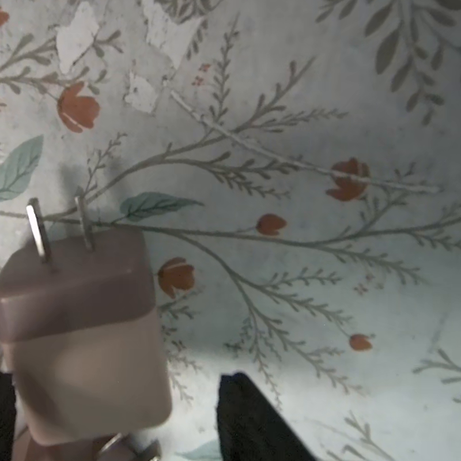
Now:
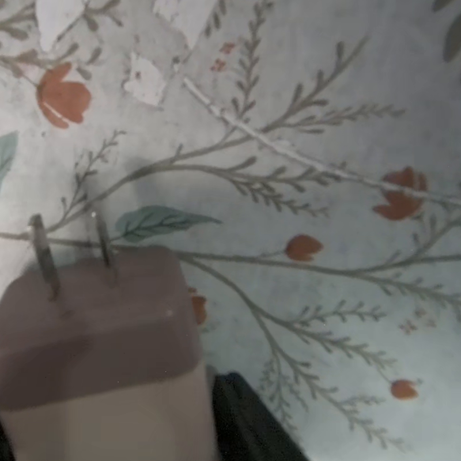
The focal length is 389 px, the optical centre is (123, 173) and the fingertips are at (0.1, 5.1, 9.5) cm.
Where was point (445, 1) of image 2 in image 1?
[374, 27]
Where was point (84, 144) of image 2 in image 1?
[94, 144]
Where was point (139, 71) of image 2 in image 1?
[136, 86]
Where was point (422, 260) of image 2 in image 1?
[369, 233]
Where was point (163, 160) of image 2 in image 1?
[157, 156]
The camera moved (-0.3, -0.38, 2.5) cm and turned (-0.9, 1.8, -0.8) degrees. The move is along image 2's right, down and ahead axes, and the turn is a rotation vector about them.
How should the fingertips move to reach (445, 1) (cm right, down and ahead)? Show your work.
Match in image 1: (374, 27)
Lens distortion: small
Without the rotation = (374, 27) rotated by (0.9, -1.8, 0.8) degrees = (360, 26)
Parallax in x = 360 - 445 = -85 px
Pixels from centre = 360 - 123 = 237 px
Depth = (focal length × move right - pixels from centre × move ahead) / parallax = (389 × (-0.3) - 237 × 2.5) / (-85) = (-116.7 - 592.5) / (-85) = -709.2 / (-85) = 8.3 cm
Right of the camera ≈ 7.0 cm
Down from the camera ≈ -3.5 cm
Offset = (right, down, depth) - fingertips = (7.0, -3.5, 8.3) - (0.1, 5.1, 9.5) = (6.9, -8.6, -1.2) cm
Is that point where the fingertips would close? no
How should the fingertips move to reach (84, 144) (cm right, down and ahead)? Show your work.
Match in image 1: (94, 144)
Lens distortion: small
Without the rotation = (94, 144) rotated by (0.9, -1.8, 0.8) degrees = (82, 137)
Parallax in y = 137 - 144 = -7 px, too small to triangulate
Depth by eye ≈ 9.1 cm
Right of the camera = (x - centre x) × depth / focal length = (84 - 123) × 9.1 / 389 = -0.9 cm
Down from the camera = (y - centre y) × depth / focal length = (144 - 173) × 9.1 / 389 = -0.7 cm
Offset = (right, down, depth) - fingertips = (-0.9, -0.7, 9.1) - (0.1, 5.1, 9.5) = (-1.0, -5.8, -0.4) cm
Is that point where the fingertips would close? no
